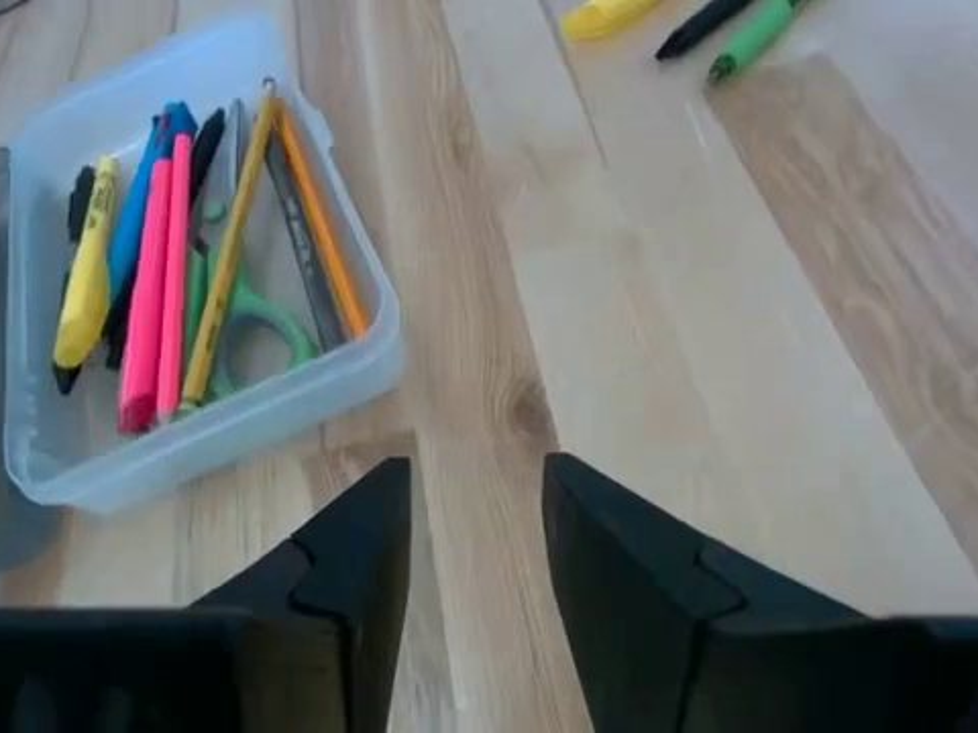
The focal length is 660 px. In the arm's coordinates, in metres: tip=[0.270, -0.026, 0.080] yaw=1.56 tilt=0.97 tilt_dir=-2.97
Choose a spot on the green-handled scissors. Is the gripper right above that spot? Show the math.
Green-handled scissors: pixel (253, 334)
Spot straight below the gripper: (542, 616)
Gap right in the picture ≈ -0.093 m
Gap up in the picture ≈ 0.103 m
Picture right, in the arm's axes = (cos(yaw), sin(yaw)) = (cos(1.56), sin(1.56)) = (0.011, 1.000)
Picture up, in the arm's axes = (-sin(yaw), cos(yaw)) = (-1.000, 0.011)
Move = gap right × picture right + gap up × picture up = -0.093 × (0.011, 1.000) + 0.103 × (-1.000, 0.011) = (-0.104, -0.092) m
New position = tip + move = (0.270, -0.026) + (-0.104, -0.092) = (0.166, -0.118) m
Length of the move = √((-0.104)² + (-0.092)²) = 0.139 m
Lined up (within 0.02 m)? 0.139 ≥ 0.02, so no
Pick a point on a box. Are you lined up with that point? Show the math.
Box: pixel (237, 453)
Spot straight below the gripper: (542, 616)
Gap right in the picture ≈ -0.092 m
Gap up in the picture ≈ 0.054 m
Picture right, in the arm's axes = (cos(yaw), sin(yaw)) = (cos(1.56), sin(1.56)) = (0.011, 1.000)
Picture up, in the arm's axes = (-sin(yaw), cos(yaw)) = (-1.000, 0.011)
Move = gap right × picture right + gap up × picture up = -0.092 × (0.011, 1.000) + 0.054 × (-1.000, 0.011) = (-0.055, -0.091) m
New position = tip + move = (0.270, -0.026) + (-0.055, -0.091) = (0.215, -0.117) m
Length of the move = √((-0.055)² + (-0.091)²) = 0.106 m
Lined up (within 0.02 m)? 0.106 ≥ 0.02, so no
